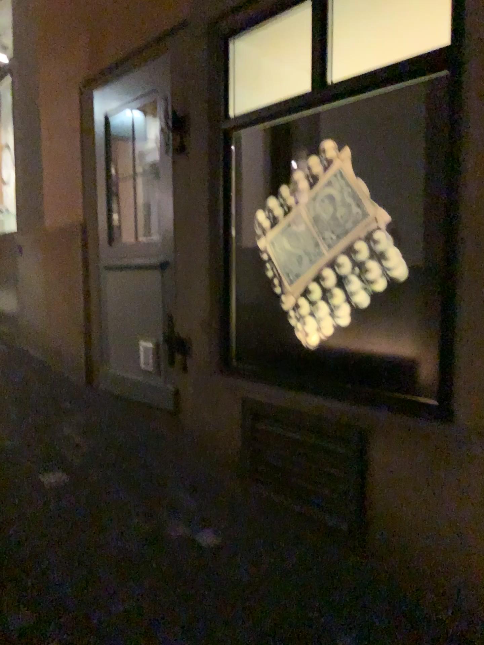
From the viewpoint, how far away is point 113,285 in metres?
3.44

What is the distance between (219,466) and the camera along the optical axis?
2.60 meters

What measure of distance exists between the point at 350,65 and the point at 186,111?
85 centimetres

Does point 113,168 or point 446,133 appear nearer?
point 446,133

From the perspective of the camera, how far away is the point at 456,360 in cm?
172

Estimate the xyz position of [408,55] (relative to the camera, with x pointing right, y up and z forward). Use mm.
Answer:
(798, 1240, 2561)

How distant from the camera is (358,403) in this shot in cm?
206

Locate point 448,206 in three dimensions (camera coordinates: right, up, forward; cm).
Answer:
(67, 35, 174)

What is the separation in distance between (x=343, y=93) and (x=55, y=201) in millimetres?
2661

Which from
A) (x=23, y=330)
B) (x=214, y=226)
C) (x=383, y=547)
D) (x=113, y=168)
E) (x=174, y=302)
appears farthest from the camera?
(x=23, y=330)

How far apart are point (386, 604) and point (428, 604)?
0.14 m

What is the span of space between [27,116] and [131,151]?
165 centimetres

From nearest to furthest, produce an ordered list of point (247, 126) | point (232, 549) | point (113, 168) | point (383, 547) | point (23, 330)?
point (383, 547) < point (232, 549) < point (247, 126) < point (113, 168) < point (23, 330)

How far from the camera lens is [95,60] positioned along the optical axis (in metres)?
3.41

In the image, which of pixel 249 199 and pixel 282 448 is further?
pixel 249 199

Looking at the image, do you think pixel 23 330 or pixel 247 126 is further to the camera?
pixel 23 330

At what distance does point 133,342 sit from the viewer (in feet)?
10.7

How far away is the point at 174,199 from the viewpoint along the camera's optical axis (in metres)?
2.86

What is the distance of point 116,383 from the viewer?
3.46 m

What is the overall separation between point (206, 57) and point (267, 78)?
318mm

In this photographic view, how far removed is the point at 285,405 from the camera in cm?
225

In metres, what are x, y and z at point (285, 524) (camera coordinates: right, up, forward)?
(0.18, -0.86, 2.21)

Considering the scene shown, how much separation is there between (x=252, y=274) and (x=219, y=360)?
451mm
